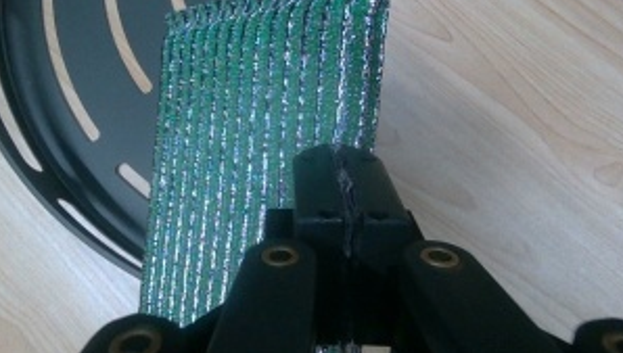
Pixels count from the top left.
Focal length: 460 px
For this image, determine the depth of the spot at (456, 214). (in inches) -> The camera is 9.2in from the spot at (456, 214).
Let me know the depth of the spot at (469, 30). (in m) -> The spot at (469, 30) sits about 0.251m away.
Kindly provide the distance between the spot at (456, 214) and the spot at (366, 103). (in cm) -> About 14.2cm.
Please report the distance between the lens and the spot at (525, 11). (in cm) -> Close to 25.1cm.
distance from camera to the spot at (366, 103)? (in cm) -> Somewhere near 11.1cm.
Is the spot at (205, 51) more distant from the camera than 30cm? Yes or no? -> no
